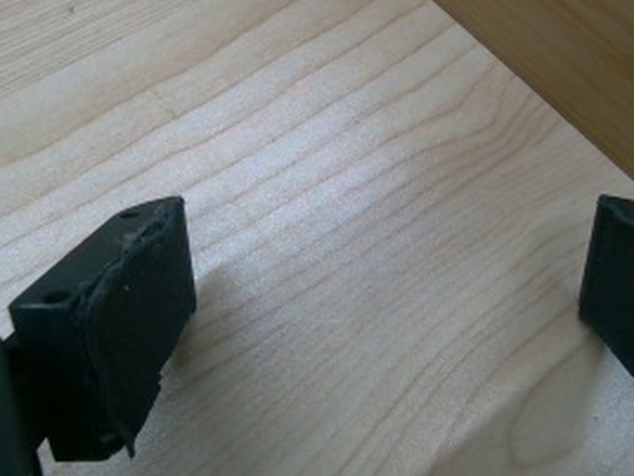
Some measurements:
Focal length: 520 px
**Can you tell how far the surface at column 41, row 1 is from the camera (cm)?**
14.1cm

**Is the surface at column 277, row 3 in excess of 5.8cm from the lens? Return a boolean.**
True

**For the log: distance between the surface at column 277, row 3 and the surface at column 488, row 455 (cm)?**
11.8cm

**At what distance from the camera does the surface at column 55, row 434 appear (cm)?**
6.8cm

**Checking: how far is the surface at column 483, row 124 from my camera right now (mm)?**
117mm

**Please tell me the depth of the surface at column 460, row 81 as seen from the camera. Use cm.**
12.2cm

